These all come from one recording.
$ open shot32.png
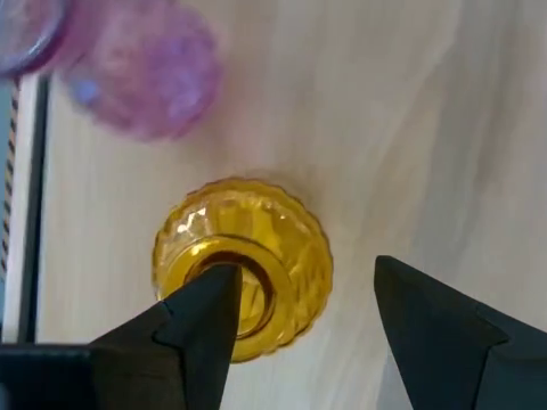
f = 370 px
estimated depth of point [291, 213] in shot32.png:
120mm
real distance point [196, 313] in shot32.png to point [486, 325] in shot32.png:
53mm
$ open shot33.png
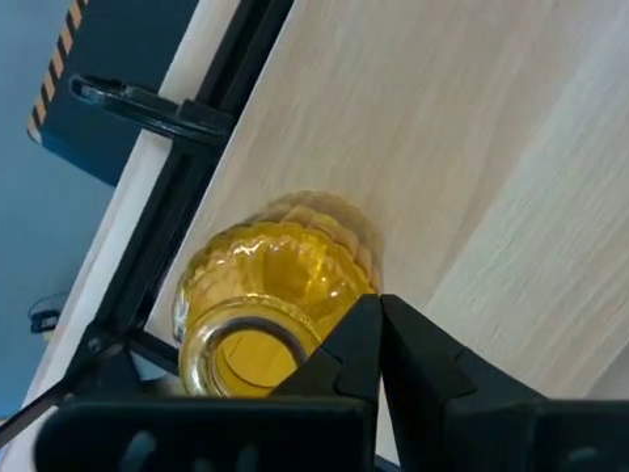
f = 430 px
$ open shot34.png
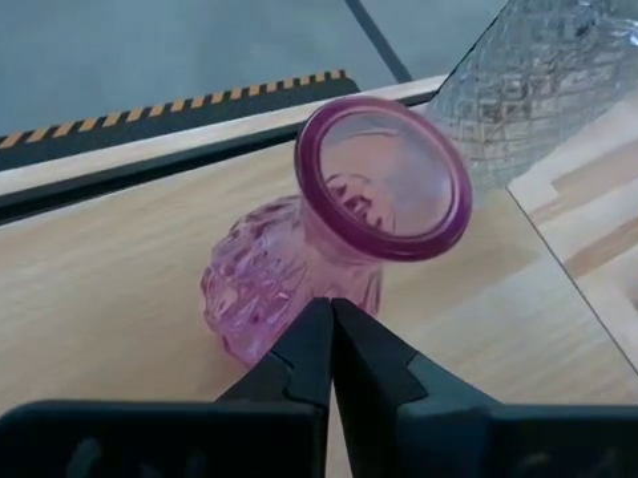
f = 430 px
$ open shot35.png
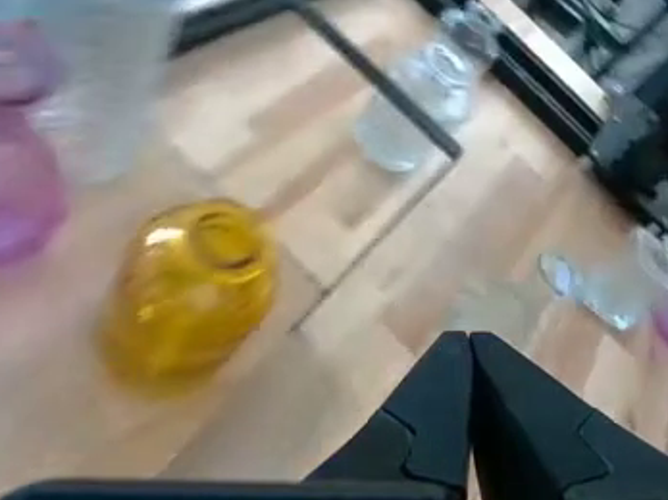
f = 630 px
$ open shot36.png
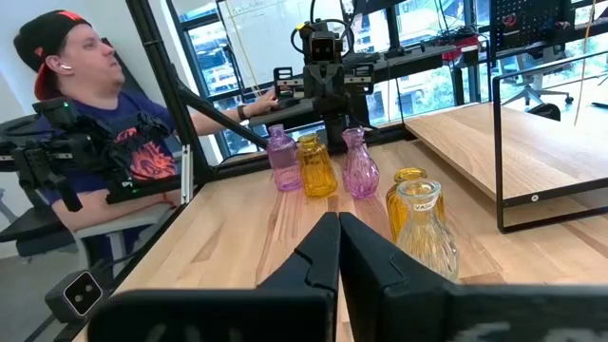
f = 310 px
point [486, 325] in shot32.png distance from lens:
65mm
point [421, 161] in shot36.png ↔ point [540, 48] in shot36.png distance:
2523mm
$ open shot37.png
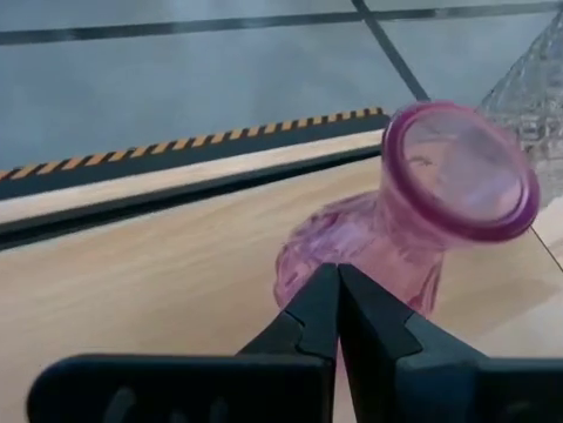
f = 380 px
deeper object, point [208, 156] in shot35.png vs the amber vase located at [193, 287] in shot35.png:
Point [208, 156] in shot35.png
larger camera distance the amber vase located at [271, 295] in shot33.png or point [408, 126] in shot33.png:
Point [408, 126] in shot33.png
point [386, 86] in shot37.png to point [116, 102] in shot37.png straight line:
1077mm
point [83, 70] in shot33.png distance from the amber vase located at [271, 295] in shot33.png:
1195mm
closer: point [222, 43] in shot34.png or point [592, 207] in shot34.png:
Point [592, 207] in shot34.png
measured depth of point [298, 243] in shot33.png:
145mm
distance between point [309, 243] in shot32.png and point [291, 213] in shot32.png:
11mm
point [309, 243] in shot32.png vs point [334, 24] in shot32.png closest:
Point [309, 243] in shot32.png
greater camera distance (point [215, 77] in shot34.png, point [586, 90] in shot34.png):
Point [215, 77] in shot34.png
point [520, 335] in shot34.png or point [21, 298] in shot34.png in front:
Point [21, 298] in shot34.png
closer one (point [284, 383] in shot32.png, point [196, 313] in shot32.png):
Point [196, 313] in shot32.png
